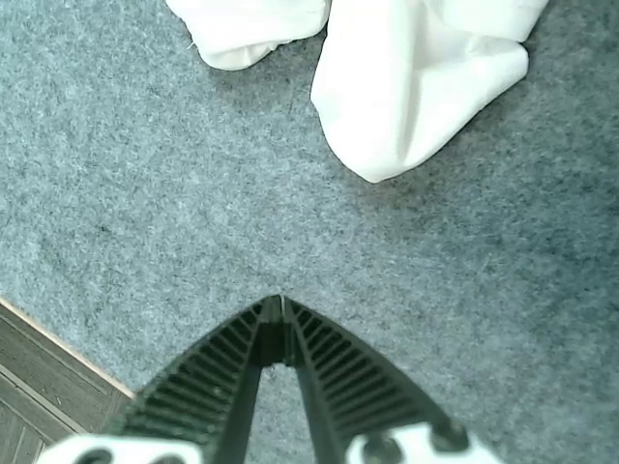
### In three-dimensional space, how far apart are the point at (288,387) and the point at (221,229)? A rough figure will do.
roughly 9 cm

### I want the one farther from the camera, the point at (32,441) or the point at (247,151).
the point at (32,441)

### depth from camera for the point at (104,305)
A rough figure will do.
roughly 25 cm

